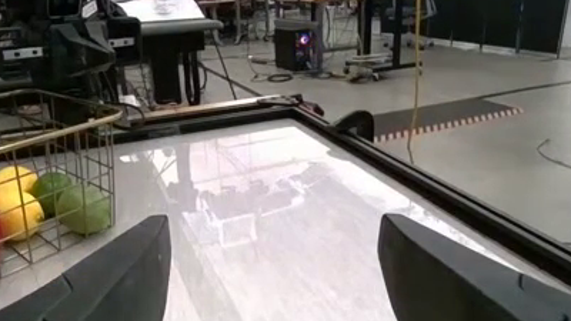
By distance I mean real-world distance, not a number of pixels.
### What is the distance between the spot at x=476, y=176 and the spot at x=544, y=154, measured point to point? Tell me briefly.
53.3cm

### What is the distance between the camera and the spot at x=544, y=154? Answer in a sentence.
It's 269.6cm away.

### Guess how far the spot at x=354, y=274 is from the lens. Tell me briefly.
Looks like 40.6cm.

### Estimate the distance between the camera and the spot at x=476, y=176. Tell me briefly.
Roughly 244.2cm from the viewpoint.

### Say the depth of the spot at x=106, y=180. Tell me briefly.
Somewhere near 58.0cm.

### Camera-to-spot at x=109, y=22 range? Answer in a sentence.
I'd say 56.2cm.

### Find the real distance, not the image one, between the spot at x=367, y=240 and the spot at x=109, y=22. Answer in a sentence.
The distance is about 40.7cm.

